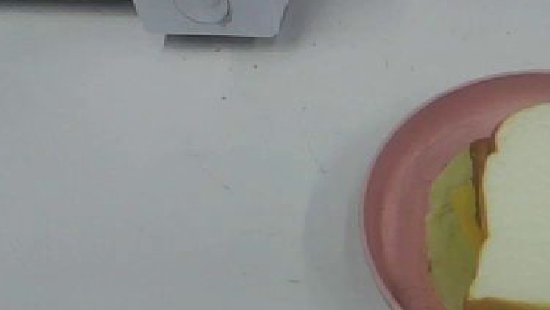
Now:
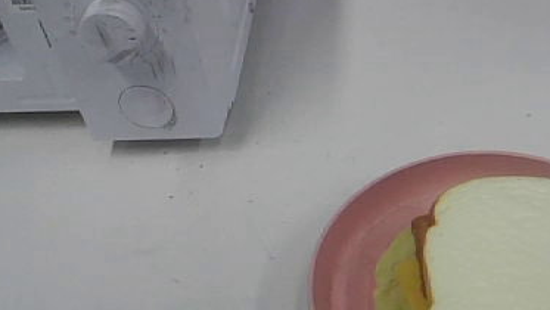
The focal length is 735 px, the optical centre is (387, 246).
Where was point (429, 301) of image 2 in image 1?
[484, 234]
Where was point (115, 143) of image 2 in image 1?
[167, 37]
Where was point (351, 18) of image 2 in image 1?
out of view
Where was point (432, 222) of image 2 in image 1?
[493, 148]
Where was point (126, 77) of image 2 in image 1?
out of view
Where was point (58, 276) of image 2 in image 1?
[109, 174]
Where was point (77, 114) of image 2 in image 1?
[129, 2]
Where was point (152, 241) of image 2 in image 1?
[203, 144]
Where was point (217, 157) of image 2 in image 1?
[271, 58]
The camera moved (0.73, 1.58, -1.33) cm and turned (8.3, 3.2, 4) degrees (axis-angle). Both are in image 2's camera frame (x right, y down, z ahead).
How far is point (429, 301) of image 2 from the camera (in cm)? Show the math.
Match in image 1: (484, 234)
Lens distortion: small
With the camera's turn undone = (484, 234) rotated by (-8.3, -3.2, -4) degrees = (446, 335)
Shift in y = 335 - 301 = 34 px
Pixels from centre = 335 - 246 = 89 px
Depth = (focal length * move down - pixels from centre * move ahead) / shift = (735 * 1.58 - 89 * (-1.33)) / 34 = (1161.3 - (-118.37)) / 34 = 1279.67 / 34 = 37.6 cm
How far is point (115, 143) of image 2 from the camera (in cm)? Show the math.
Match in image 1: (167, 37)
Lens distortion: small
With the camera's turn undone = (167, 37) rotated by (-8.3, -3.2, -4) degrees = (118, 162)
Shift in y = 162 - 143 = 19 px
Pixels from centre = 162 - 246 = -84 px
Depth = (focal length * move down - pixels from centre * move ahead) / shift = (735 * 1.58 - (-84) * (-1.33)) / 19 = (1161.3 - 111.72) / 19 = 1049.58 / 19 = 55.2 cm
